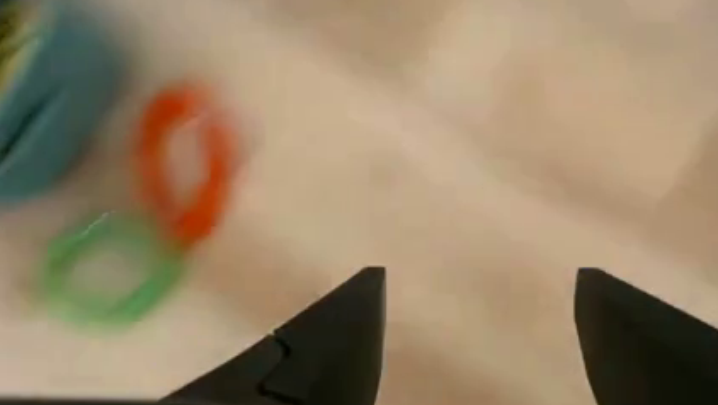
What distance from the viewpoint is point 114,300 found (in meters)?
0.238

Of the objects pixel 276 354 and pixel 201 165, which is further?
pixel 201 165

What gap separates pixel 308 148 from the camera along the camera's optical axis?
0.225 m

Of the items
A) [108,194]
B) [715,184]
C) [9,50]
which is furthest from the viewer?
[108,194]

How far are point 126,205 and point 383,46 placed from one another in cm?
12.2

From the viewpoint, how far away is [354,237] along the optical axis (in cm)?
22.1

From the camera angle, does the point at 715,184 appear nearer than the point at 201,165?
Yes

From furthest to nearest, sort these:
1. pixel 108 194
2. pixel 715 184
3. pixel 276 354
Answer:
pixel 108 194
pixel 715 184
pixel 276 354

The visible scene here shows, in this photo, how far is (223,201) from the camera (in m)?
0.231

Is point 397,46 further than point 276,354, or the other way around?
point 397,46

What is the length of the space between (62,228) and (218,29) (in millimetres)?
103

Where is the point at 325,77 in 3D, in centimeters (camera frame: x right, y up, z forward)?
(-1.3, 5.0, 22.4)

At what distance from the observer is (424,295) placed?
216mm

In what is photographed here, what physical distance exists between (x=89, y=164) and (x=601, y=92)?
0.683 ft

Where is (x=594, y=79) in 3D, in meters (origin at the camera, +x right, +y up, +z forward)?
(0.092, 0.048, 0.206)

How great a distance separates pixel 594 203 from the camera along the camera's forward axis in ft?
0.673

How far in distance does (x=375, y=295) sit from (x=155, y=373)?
17.2 cm

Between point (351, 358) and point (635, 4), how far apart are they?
7.58 inches

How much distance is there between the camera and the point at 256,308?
0.228 metres

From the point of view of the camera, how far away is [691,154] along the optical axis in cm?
19.9

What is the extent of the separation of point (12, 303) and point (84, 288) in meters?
0.031

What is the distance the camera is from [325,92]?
224 mm

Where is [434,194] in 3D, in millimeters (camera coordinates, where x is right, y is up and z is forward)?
(30, 3, 216)
